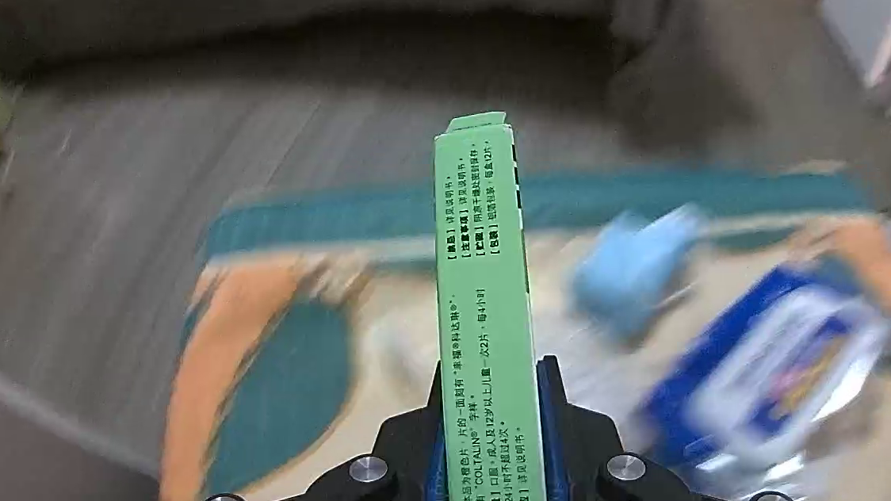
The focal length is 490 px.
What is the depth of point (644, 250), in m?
0.267
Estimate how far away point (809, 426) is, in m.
0.180
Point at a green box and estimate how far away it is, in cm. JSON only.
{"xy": [497, 489], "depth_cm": 8.3}
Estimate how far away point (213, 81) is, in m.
0.803
